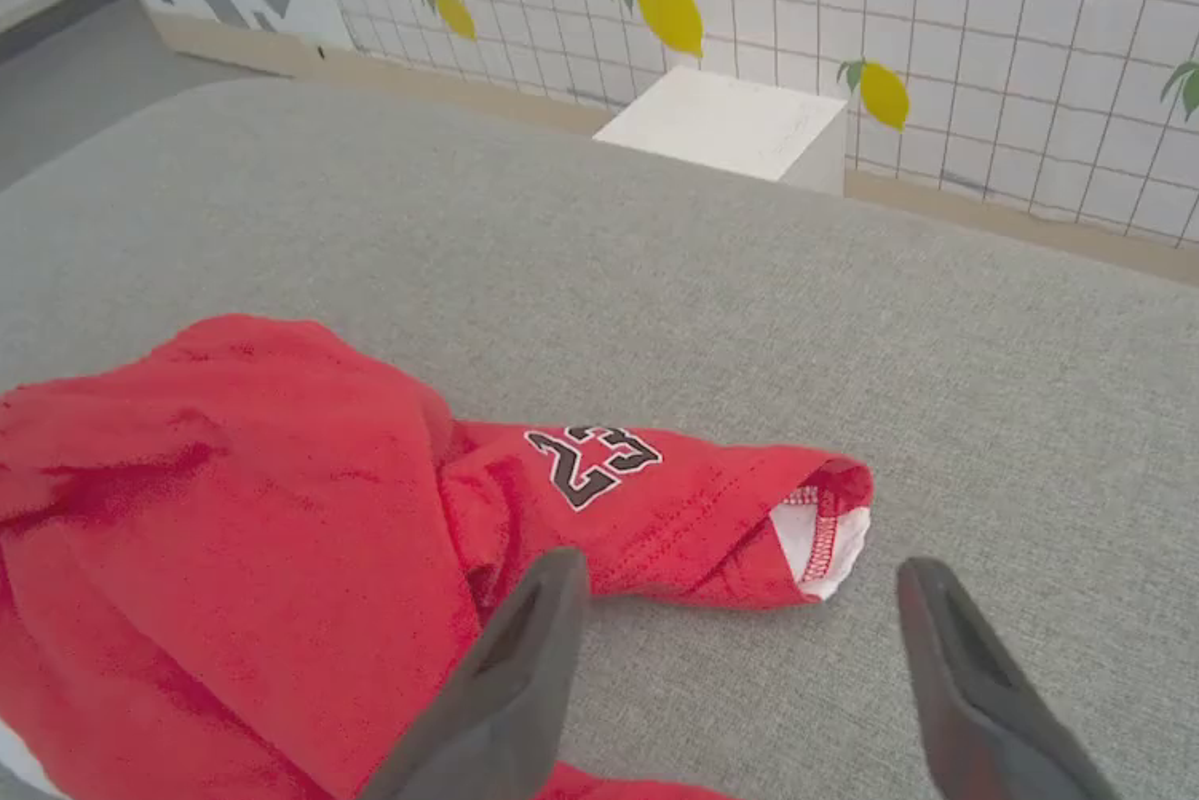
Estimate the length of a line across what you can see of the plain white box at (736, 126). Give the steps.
True span ≈ 24.3 cm
Edge pixels: (630, 103), (843, 149)
Span in pixels = √((843 − 630)² + (149 − 103)²) = 218 px
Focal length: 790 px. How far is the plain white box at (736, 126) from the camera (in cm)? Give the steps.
Depth = focal length × true span ÷ span in pixels = 790 × 24.3 ÷ 218 = 88.1 cm
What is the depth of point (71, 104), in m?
1.387
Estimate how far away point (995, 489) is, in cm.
25.6
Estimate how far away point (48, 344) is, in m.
0.342
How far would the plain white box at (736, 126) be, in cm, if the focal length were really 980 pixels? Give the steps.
Depth = focal length × true span ÷ span in pixels = 980 × 24.3 ÷ 218 = 109.2 cm
